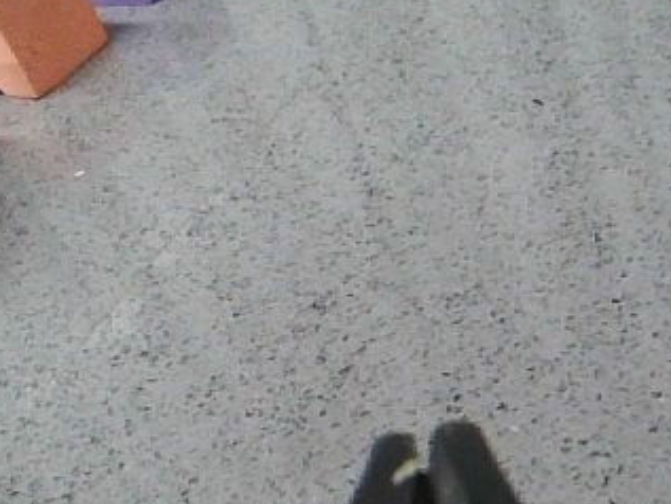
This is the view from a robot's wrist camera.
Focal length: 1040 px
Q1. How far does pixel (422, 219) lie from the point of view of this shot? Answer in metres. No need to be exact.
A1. 0.39m

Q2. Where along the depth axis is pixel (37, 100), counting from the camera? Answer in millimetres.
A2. 552mm

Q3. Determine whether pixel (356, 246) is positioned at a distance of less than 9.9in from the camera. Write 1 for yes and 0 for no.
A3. 0

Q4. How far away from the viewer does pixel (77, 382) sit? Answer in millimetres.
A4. 373mm

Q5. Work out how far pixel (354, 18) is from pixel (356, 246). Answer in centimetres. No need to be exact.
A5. 18cm

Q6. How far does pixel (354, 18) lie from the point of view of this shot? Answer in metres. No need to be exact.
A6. 0.53m

